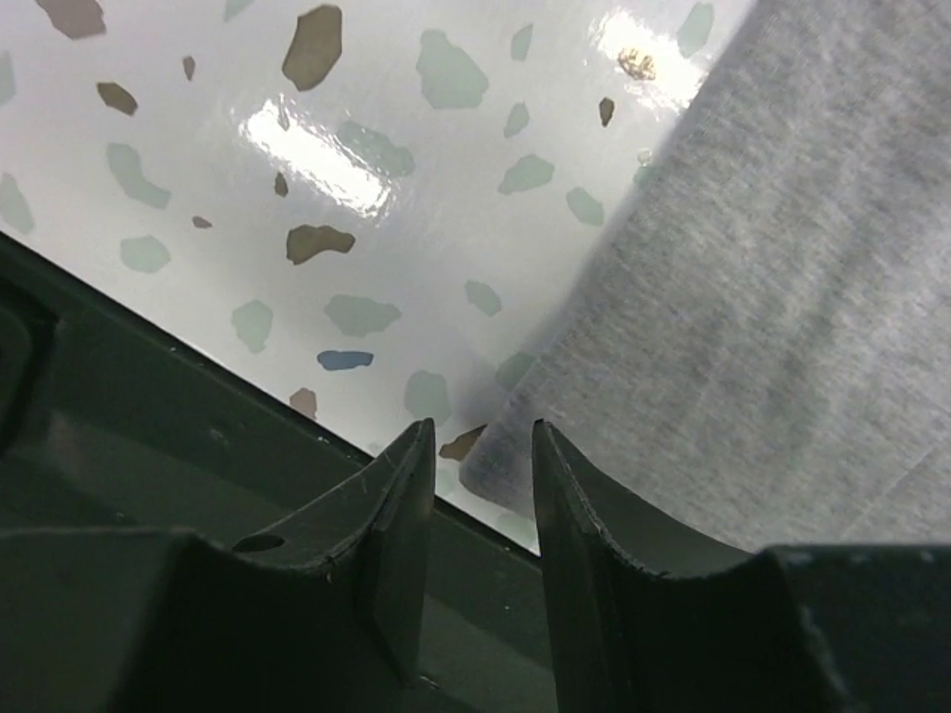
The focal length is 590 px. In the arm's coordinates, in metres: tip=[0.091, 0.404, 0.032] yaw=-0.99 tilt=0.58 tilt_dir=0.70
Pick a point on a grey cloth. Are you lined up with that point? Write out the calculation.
Grey cloth: at (748, 364)
Where the gripper would land: (489, 403)
Error right in the picture ≈ 0.072 m
Error up in the picture ≈ 0.014 m
Picture right, in the arm's axes = (cos(yaw), sin(yaw)) = (cos(-0.99), sin(-0.99)) = (0.549, -0.836)
Picture up, in the arm's axes = (-sin(yaw), cos(yaw)) = (0.836, 0.549)
Move = error right * picture right + error up * picture up = 0.072 * (0.549, -0.836) + 0.014 * (0.836, 0.549) = (0.051, -0.053) m
Target = tip + move = (0.091, 0.404) + (0.051, -0.053) = (0.142, 0.351) m
Distance to move = sqrt(0.051^2 + (-0.053)^2) = 0.074 m
Lined up (within 0.02 m)? 0.074 >= 0.02, so no
